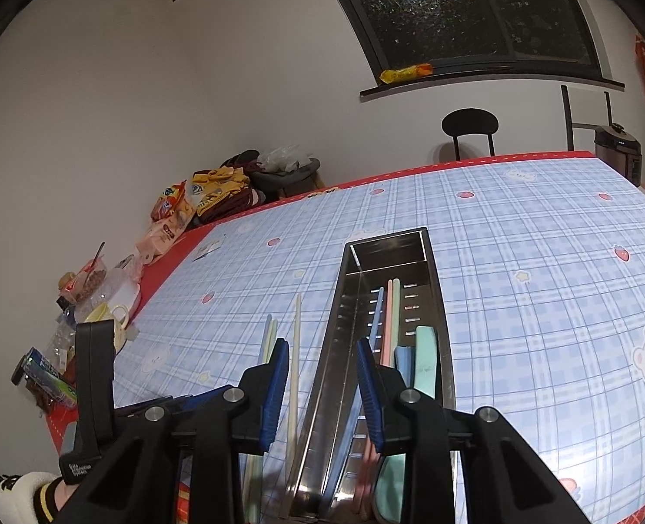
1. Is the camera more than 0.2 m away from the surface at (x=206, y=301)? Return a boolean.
true
